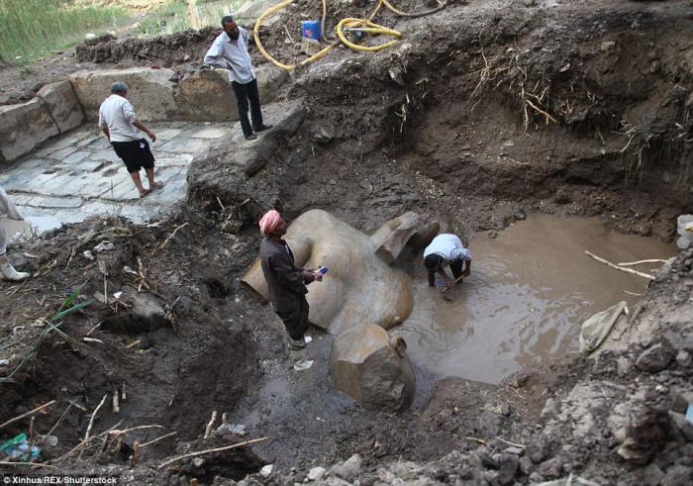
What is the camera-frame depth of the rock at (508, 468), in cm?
262.1
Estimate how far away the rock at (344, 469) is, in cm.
303.2
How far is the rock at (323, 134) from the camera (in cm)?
680.1
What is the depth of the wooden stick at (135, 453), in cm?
303.5
